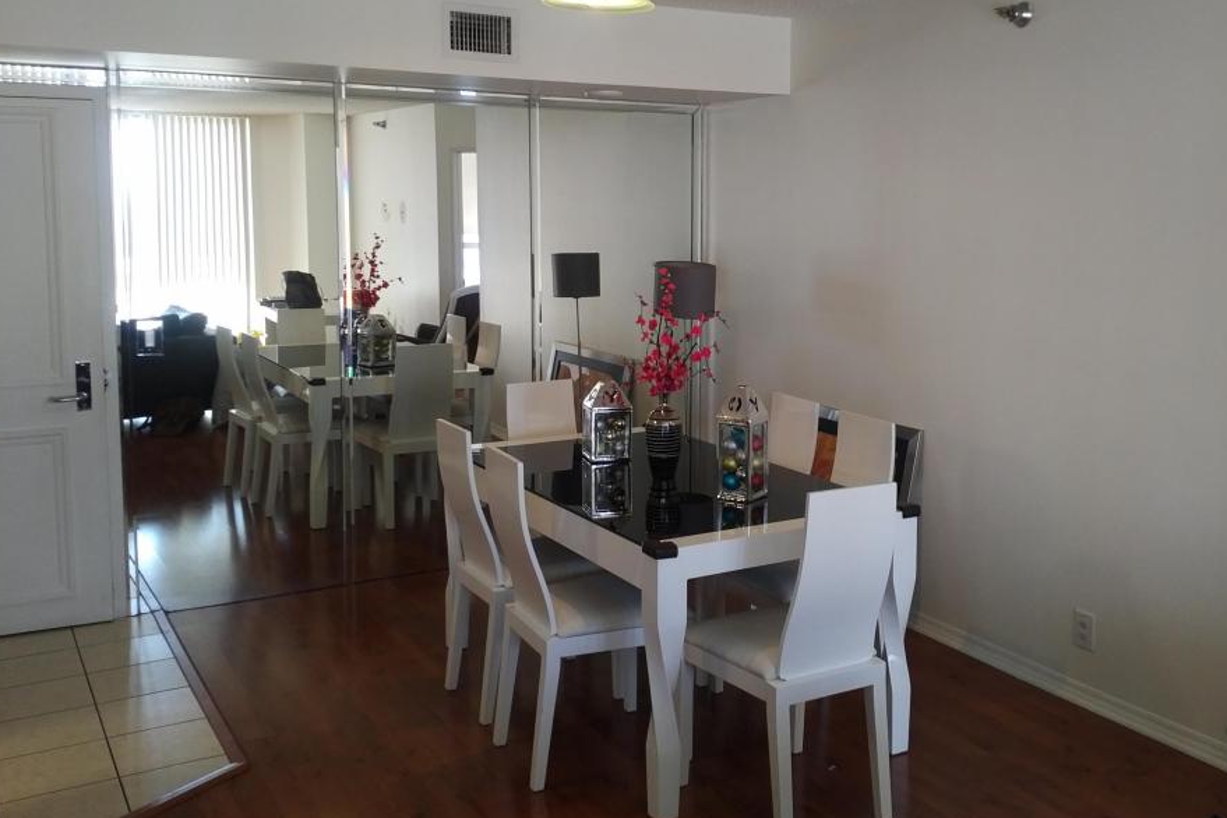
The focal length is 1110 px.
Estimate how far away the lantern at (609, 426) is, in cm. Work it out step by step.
Edge pixels: (605, 380), (605, 462)
Actual span ≈ 30.3 cm
Span in the image = 462 - 380 = 82 px
Distance = focal length × actual span / span in the image = 1110 × 30.3 / 82 = 410.2 cm
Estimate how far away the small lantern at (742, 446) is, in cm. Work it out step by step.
Edge pixels: (741, 385), (742, 506)
Actual span ≈ 38.8 cm
Span in the image = √((742 - 741)² + (506 - 385)²) = 121 px
Distance = focal length × actual span / span in the image = 1110 × 38.8 / 121 = 355.9 cm
